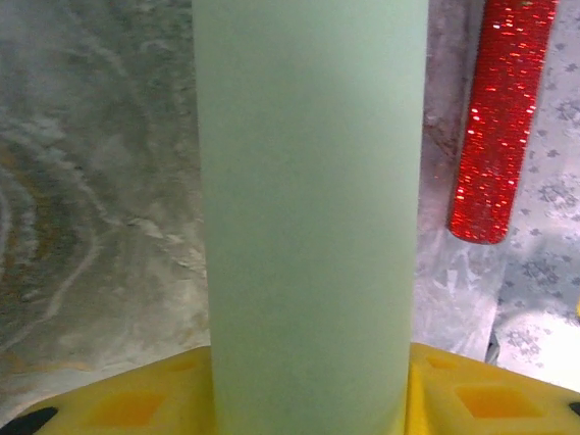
the sheet located at column 561, row 163-the red tube located at column 505, row 101 closer to camera:
the red tube
the spot at column 567, row 193 camera range:
21.0 inches
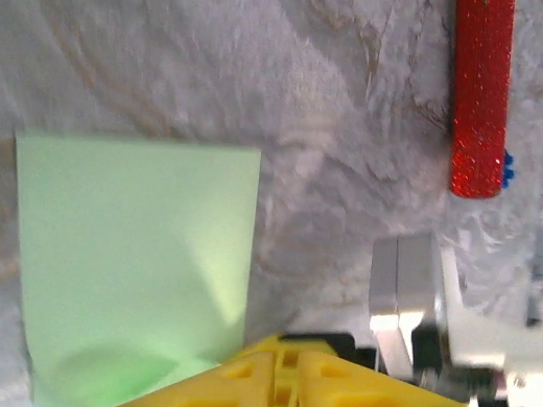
the sheet located at column 137, row 270-the spot at column 15, row 157 closer to camera:
the spot at column 15, row 157
the spot at column 467, row 190 camera range:
13.2 inches
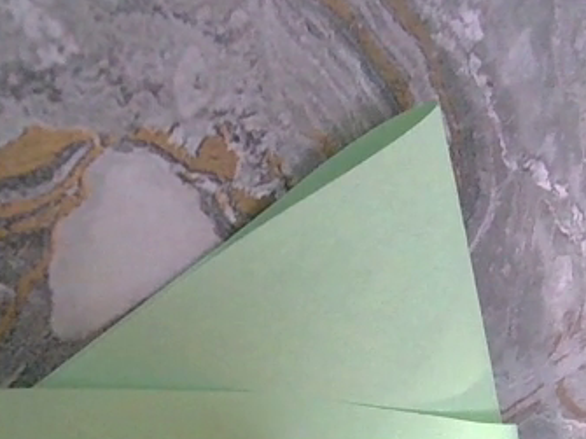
the paper plane located at column 275, row 390-the spot at column 508, row 63 closer to camera:
the paper plane located at column 275, row 390
the spot at column 244, row 39 camera range:
2.9 inches
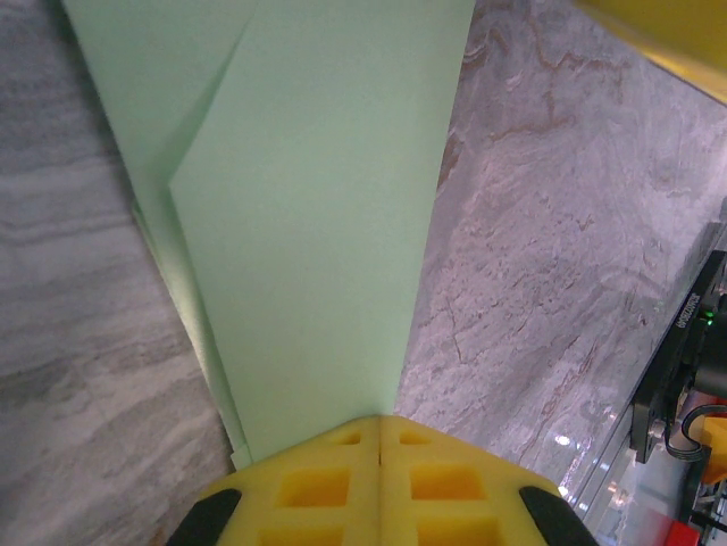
the spot at column 592, row 408-the paper located at column 319, row 228 closer to camera:
the paper located at column 319, row 228
the spot at column 349, row 451 camera range:
2.9 inches
